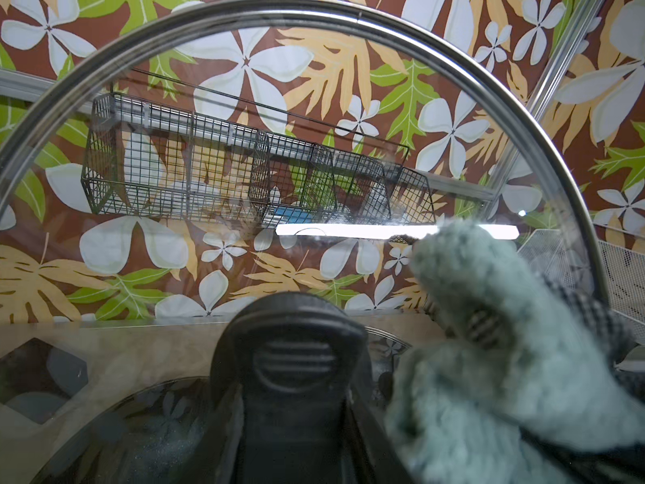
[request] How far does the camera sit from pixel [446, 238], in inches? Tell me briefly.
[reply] The range from the camera to pixel [446, 238] is 3.5 inches.
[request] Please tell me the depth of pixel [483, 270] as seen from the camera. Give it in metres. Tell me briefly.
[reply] The depth of pixel [483, 270] is 0.086 metres.
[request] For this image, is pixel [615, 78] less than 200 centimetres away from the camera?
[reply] Yes.
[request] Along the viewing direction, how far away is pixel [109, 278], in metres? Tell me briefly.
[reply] From where the picture was taken, pixel [109, 278] is about 0.471 metres away.
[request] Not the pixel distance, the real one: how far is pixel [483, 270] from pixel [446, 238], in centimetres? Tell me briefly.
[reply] The distance separating pixel [483, 270] and pixel [446, 238] is roughly 1.3 centimetres.
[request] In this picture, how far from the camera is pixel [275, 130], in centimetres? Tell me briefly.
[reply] The camera sees pixel [275, 130] at a depth of 50.2 centimetres.
